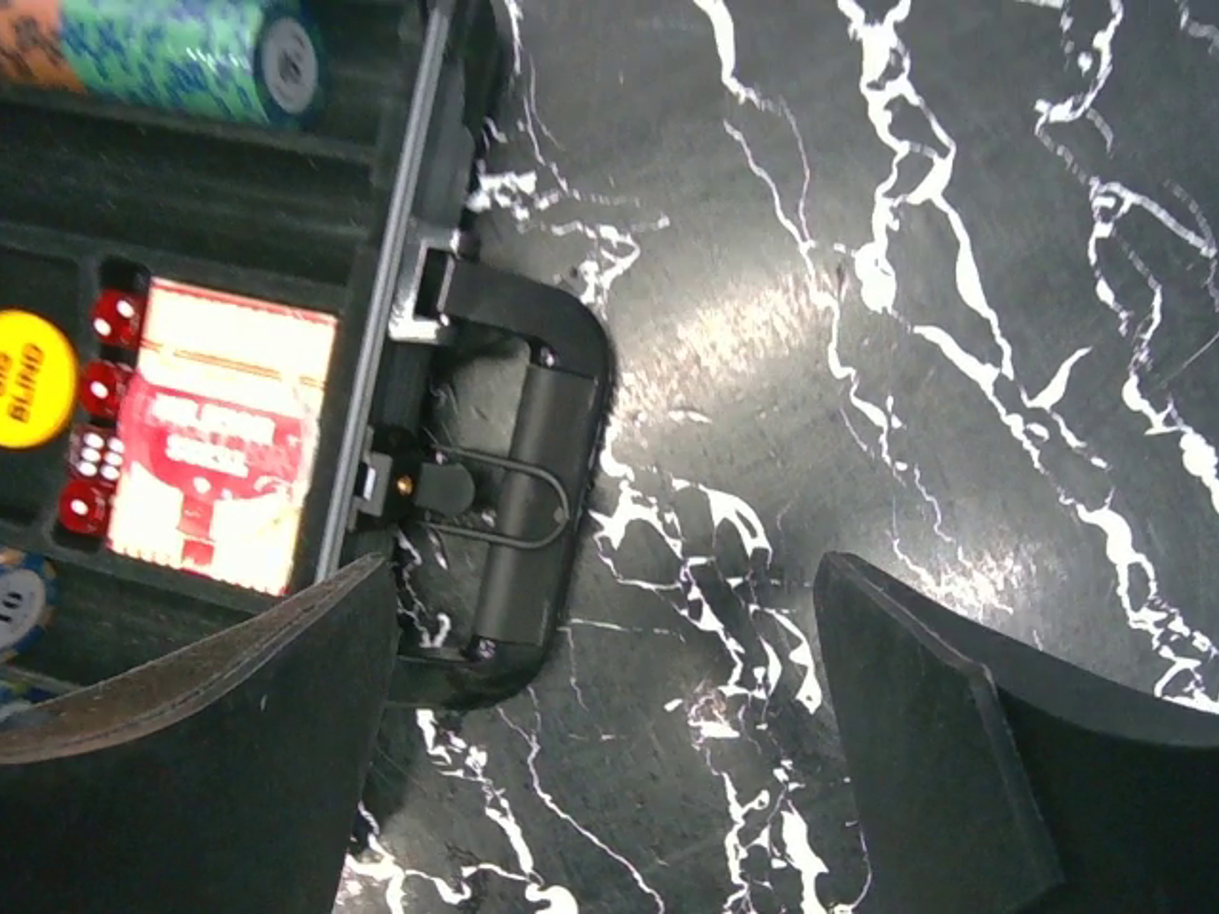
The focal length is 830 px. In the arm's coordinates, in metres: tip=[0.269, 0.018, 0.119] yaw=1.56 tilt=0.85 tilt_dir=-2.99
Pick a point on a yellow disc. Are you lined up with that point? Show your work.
Yellow disc: at (14, 357)
Going straight down, the gripper lands at: (672, 514)
Error right in the image: about -0.216 m
Error up in the image: about 0.054 m
Image right, in the arm's axes = (cos(yaw), sin(yaw)) = (cos(1.56), sin(1.56)) = (0.011, 1.000)
Image up, in the arm's axes = (-sin(yaw), cos(yaw)) = (-1.000, 0.011)
Move = error right * image right + error up * image up = -0.216 * (0.011, 1.000) + 0.054 * (-1.000, 0.011) = (-0.056, -0.215) m
Target = tip + move = (0.269, 0.018) + (-0.056, -0.215) = (0.213, -0.197) m
Distance to move = sqrt((-0.056)^2 + (-0.215)^2) = 0.222 m
Lined up (within 0.02 m)? 0.222 >= 0.02, so no
